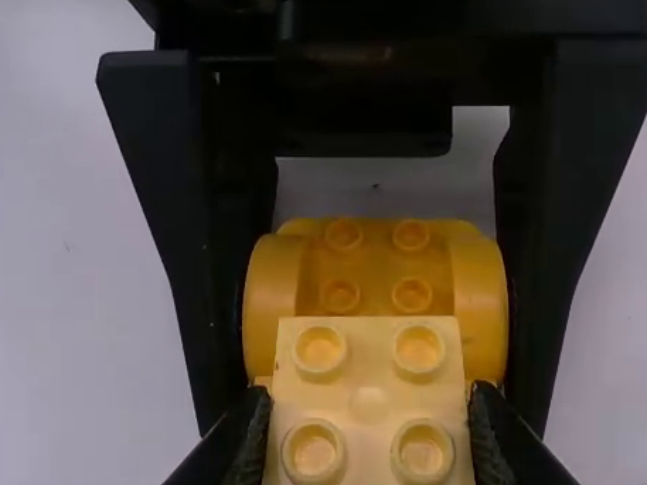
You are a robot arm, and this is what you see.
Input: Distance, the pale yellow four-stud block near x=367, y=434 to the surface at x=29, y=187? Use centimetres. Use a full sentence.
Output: The vector from the pale yellow four-stud block near x=367, y=434 to the surface at x=29, y=187 has a length of 14.6 centimetres.
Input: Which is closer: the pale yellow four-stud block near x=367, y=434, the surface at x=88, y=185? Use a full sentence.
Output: Weighing the pale yellow four-stud block near x=367, y=434 against the surface at x=88, y=185 for camera distance, the nearer is the pale yellow four-stud block near x=367, y=434.
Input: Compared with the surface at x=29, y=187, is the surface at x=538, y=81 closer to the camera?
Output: Yep.
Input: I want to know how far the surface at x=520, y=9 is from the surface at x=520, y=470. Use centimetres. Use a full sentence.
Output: The direct distance between the surface at x=520, y=9 and the surface at x=520, y=470 works out to 7.4 centimetres.
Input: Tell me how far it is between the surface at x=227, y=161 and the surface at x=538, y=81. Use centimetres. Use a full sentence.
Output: The surface at x=227, y=161 and the surface at x=538, y=81 sit about 6.4 centimetres from each other.
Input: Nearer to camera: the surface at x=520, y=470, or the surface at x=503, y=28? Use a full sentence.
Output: Of the surface at x=520, y=470 and the surface at x=503, y=28, nearest the camera position is the surface at x=520, y=470.
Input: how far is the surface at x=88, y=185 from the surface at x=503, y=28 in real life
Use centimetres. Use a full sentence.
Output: As the crow flies, the surface at x=503, y=28 to the surface at x=88, y=185 is 13.8 centimetres.
